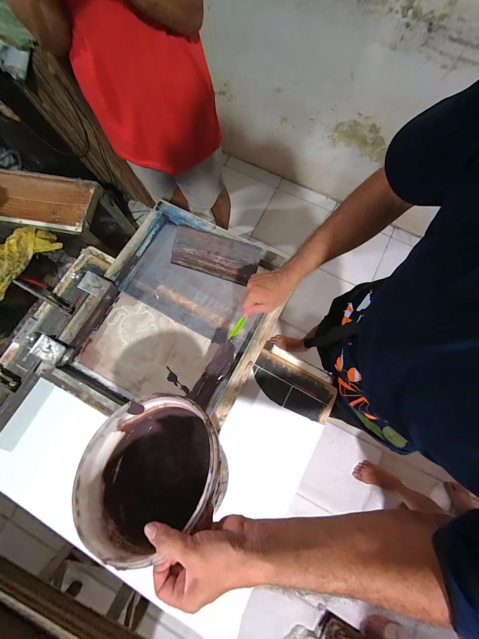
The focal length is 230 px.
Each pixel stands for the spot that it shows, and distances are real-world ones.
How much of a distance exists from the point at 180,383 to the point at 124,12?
0.797 metres

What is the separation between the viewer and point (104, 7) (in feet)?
1.497

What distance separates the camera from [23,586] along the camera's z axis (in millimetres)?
659

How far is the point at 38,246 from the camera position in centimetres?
66.9

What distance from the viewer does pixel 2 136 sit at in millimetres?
1262

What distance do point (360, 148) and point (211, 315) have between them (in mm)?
1232

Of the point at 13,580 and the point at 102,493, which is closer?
the point at 102,493

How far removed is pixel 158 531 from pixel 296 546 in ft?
0.516

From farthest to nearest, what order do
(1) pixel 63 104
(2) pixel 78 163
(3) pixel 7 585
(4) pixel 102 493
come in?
(2) pixel 78 163
(1) pixel 63 104
(3) pixel 7 585
(4) pixel 102 493

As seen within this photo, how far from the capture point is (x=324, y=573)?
24.6cm

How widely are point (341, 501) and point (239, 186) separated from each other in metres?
2.046

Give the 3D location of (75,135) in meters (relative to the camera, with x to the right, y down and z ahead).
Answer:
(-0.830, -0.932, 1.176)

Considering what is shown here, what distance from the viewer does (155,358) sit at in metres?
0.615

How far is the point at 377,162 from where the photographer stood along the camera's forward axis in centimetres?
117.0

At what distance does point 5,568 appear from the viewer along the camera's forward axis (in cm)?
68.2

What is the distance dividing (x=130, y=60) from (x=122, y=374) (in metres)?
0.757

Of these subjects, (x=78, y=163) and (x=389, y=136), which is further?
(x=78, y=163)

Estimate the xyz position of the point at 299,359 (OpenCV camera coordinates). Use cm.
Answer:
(15.9, 10.8, 62.1)

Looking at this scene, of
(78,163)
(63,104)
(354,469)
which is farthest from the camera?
(78,163)

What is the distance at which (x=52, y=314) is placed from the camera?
64.4 centimetres

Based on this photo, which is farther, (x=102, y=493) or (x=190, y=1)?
(x=190, y=1)

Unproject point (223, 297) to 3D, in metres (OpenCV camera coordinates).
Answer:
(-0.045, -0.063, 0.653)

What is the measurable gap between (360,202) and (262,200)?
4.494ft
